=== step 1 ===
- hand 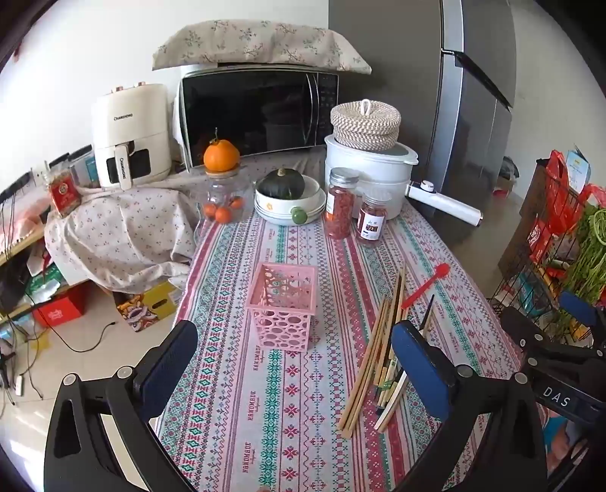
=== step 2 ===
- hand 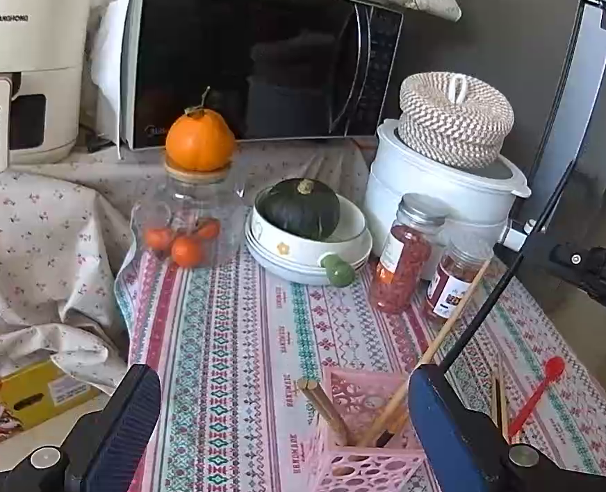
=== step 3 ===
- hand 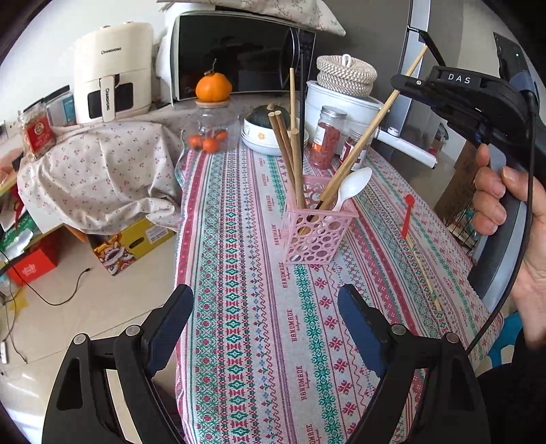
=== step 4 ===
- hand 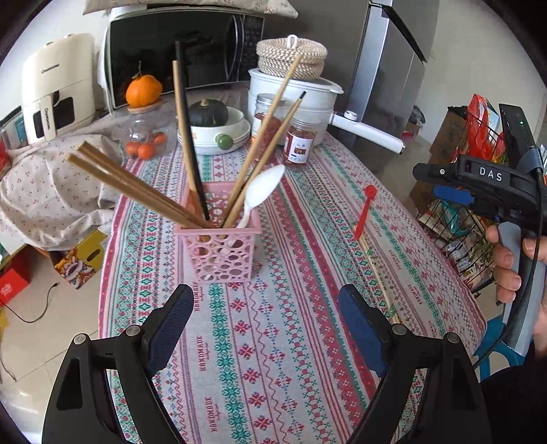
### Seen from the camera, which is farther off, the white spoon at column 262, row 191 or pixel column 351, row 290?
white spoon at column 262, row 191

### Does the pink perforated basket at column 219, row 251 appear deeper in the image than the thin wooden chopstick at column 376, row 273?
No

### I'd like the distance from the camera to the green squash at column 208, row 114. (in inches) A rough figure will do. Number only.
15

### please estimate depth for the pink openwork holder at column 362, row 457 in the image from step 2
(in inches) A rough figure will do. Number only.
10

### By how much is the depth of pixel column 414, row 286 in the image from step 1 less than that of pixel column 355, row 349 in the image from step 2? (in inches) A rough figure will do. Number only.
3

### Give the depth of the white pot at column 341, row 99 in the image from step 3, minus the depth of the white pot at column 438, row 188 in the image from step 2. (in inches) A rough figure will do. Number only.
-5

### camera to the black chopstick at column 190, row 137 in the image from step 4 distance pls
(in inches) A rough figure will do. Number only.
7

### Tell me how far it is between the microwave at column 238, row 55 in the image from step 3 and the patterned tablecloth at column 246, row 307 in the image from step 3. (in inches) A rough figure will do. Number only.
24

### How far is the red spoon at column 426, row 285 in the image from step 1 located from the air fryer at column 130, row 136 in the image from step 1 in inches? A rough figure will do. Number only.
30

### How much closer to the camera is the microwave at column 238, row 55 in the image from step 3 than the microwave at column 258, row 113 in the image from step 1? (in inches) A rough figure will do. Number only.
4

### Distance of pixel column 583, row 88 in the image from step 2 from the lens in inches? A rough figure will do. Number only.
23

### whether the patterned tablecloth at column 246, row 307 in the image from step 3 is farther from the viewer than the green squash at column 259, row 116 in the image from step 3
No

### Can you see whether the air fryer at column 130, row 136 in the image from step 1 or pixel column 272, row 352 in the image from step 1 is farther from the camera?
air fryer at column 130, row 136 in the image from step 1

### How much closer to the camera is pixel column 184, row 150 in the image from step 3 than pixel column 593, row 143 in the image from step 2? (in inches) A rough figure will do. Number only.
7

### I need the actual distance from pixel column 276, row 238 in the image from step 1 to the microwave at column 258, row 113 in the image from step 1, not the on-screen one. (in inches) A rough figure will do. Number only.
14

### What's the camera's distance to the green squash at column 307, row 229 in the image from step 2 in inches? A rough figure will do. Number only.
21

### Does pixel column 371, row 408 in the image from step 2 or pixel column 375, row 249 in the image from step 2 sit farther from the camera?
pixel column 375, row 249 in the image from step 2

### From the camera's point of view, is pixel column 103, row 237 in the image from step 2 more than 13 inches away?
Yes

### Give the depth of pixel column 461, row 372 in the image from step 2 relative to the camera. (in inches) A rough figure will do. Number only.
19

